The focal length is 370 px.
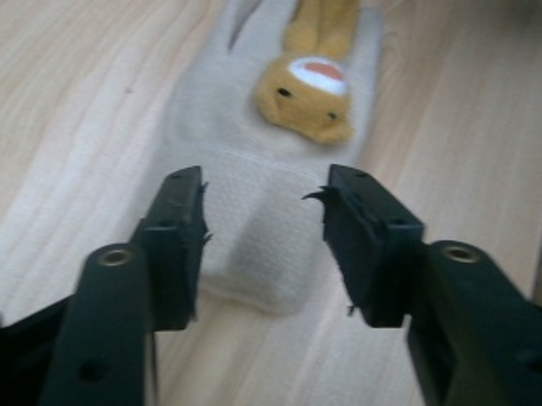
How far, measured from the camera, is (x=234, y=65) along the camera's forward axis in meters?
0.17

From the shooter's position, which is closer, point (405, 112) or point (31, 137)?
point (31, 137)

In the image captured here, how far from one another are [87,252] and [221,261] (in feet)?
0.21

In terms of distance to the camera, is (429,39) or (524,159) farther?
(429,39)

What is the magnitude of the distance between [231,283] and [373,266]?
8.4cm

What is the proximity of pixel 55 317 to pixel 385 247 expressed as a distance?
2.49 inches

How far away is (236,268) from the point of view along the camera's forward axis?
14.9 cm

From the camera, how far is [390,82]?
0.23 m

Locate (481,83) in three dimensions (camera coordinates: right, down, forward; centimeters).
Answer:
(13.3, -7.6, 24.3)

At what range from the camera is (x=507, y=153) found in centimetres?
22.5

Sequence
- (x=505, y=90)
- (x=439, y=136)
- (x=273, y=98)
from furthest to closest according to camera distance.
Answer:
(x=505, y=90), (x=439, y=136), (x=273, y=98)

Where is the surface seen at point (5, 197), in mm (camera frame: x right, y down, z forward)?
(-124, -3, 160)

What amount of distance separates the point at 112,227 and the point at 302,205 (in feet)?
0.29

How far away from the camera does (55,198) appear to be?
0.17 meters

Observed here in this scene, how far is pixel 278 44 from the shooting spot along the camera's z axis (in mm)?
178

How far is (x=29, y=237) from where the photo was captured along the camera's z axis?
15.6 centimetres

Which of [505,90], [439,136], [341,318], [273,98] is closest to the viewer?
[273,98]

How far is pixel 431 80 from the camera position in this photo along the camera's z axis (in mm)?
236

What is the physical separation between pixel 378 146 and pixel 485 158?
2.52 inches

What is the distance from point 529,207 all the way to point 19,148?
270 mm

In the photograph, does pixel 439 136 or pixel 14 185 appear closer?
pixel 14 185

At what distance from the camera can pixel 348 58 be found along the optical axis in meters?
0.20

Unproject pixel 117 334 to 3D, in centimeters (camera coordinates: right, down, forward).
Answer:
(-2.2, 1.9, 5.0)
